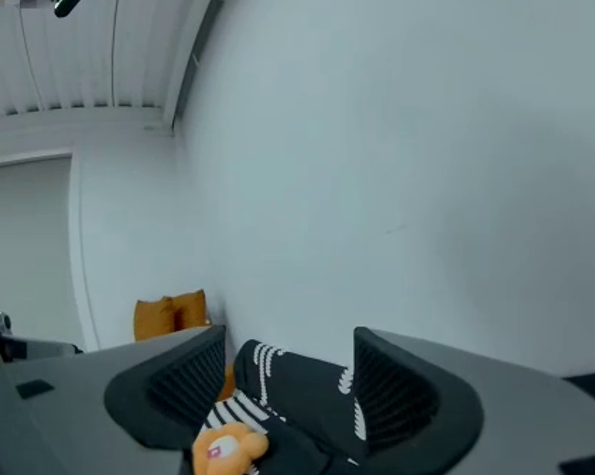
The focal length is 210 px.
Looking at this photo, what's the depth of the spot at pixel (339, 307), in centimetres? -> The depth is 60.0 centimetres.
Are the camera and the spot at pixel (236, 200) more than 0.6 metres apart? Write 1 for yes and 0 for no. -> 1
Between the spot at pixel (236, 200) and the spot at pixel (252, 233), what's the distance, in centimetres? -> Just about 21.7 centimetres.
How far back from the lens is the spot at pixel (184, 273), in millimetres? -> The camera is 1669 millimetres from the spot at pixel (184, 273).
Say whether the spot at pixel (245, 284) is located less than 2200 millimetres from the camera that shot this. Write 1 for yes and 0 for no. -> 1
